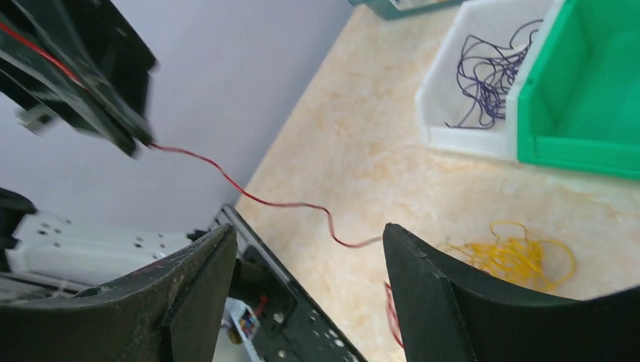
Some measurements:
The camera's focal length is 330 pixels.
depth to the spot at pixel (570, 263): 11.0 in
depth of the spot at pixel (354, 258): 17.8 in
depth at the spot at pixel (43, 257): 15.2 in
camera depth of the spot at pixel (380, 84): 22.9 in
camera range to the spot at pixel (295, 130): 28.7 in
